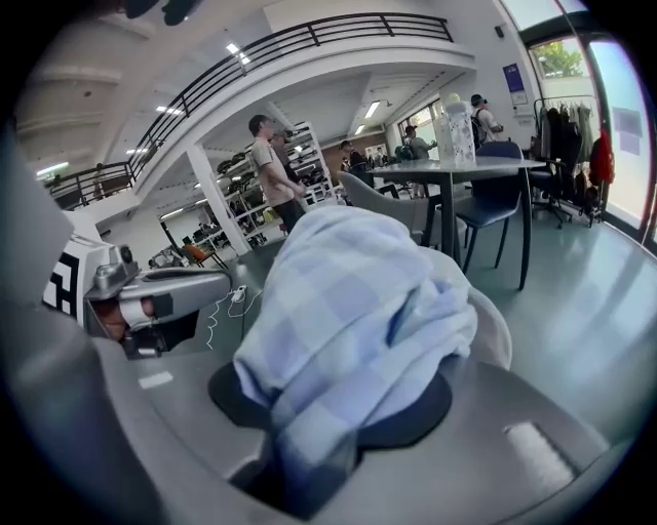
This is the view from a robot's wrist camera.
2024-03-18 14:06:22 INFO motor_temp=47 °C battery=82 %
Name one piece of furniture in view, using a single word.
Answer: Table
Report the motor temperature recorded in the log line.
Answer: 47 °C
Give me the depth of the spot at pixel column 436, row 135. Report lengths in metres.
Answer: 2.59
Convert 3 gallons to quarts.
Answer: 12 quarts
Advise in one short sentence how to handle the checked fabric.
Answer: Grip it gently but firmly and keep it from snagging on nearby objects.
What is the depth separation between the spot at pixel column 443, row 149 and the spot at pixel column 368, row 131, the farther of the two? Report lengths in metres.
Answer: 2.76
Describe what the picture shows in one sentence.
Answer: A fisheye view of a bright, open indoor space shows a light blue checked cloth held close to the camera, with a table, chairs, people and a curved balcony behind it.
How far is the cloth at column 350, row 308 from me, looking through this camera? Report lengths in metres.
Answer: 0.08
